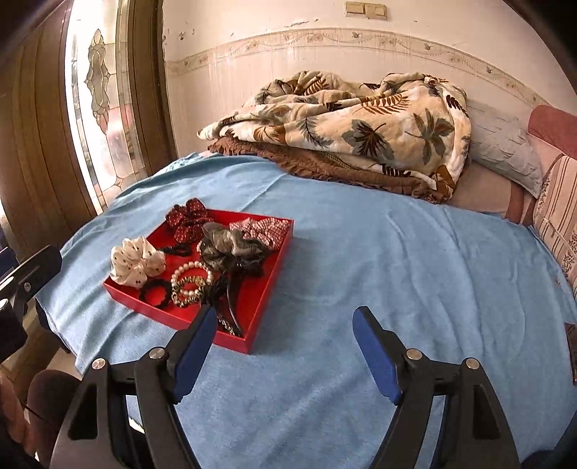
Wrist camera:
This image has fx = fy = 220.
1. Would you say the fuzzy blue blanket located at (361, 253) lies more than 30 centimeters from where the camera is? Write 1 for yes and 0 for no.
1
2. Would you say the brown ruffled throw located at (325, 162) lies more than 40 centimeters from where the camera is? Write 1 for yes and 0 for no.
1
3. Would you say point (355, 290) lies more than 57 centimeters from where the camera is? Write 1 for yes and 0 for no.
0
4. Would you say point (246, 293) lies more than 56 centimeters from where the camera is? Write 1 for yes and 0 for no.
0
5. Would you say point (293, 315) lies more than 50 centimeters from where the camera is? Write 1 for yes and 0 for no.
0
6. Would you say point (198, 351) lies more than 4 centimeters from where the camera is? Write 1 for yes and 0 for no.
1
